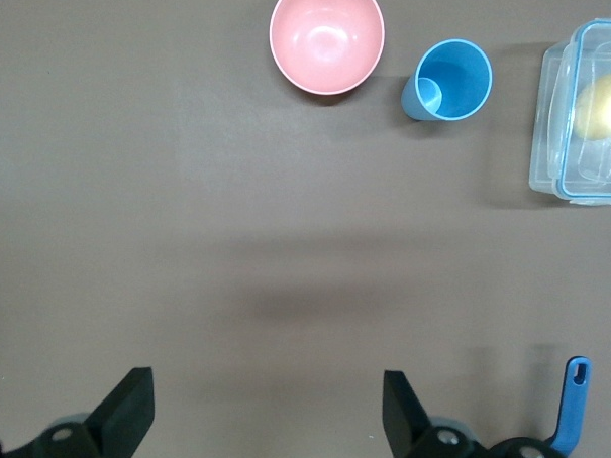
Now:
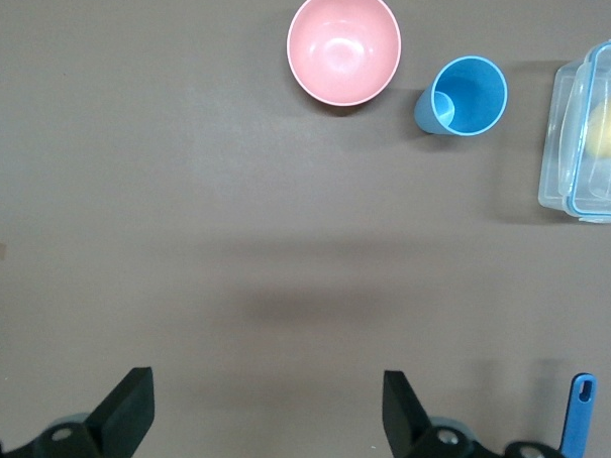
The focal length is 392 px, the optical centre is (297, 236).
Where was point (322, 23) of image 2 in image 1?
[305, 12]
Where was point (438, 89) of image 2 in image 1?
[424, 74]
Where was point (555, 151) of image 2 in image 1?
[545, 134]
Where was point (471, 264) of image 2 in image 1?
[463, 251]
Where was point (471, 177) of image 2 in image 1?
[460, 163]
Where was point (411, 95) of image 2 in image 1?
[397, 82]
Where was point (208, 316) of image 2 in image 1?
[201, 310]
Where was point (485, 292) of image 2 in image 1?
[478, 278]
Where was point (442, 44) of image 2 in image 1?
[428, 30]
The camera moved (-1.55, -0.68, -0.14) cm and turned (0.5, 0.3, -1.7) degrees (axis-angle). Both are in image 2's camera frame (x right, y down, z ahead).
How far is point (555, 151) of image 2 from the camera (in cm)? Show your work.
Same point in image 1: (545, 134)
Lens distortion: small
Corrected for the turn = (545, 134) rotated by (-0.5, -0.3, 1.7) degrees = (544, 145)
Disparity in x = 544 - 555 = -11 px
Pixels from centre = 544 - 297 = 247 px
Depth = (focal length * move right - pixels from centre * move ahead) / disparity = (392 * (-1.55) - 247 * (-0.14)) / (-11) = (-607.6 - (-34.58)) / (-11) = -573.02 / (-11) = 52.1 cm
